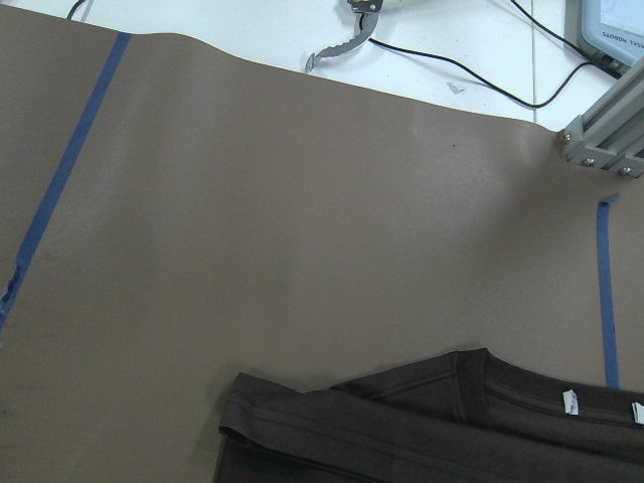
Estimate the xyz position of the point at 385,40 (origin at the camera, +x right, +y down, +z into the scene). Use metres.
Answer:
(0.074, -0.239, 0.548)

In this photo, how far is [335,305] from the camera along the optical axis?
31.4 centimetres

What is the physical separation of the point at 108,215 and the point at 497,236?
0.278 metres

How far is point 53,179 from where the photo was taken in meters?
0.318

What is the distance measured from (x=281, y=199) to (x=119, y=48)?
0.587 ft

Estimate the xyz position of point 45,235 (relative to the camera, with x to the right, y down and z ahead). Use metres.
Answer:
(-0.179, -0.005, 0.303)

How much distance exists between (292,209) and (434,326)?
0.128m

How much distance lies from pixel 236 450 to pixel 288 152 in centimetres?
20.7

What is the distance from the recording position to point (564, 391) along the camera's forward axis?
31.3 cm

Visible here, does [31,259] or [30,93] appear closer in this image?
[31,259]

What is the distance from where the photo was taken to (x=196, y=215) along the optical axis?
0.323 m

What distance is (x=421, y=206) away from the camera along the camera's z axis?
351 mm

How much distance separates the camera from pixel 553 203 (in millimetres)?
369

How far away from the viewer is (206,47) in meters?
0.375

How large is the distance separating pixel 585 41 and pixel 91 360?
64.4cm

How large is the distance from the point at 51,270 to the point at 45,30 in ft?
0.656

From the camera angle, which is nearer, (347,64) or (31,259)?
(31,259)

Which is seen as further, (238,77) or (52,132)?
(238,77)

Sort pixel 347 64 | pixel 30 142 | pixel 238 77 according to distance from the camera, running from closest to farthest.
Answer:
pixel 30 142 < pixel 238 77 < pixel 347 64

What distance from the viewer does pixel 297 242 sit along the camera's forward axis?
0.326m

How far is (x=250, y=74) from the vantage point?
37.4cm

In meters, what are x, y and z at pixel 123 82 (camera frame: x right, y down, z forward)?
(-0.151, -0.123, 0.355)

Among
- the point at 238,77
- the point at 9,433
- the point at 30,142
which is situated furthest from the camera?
the point at 238,77
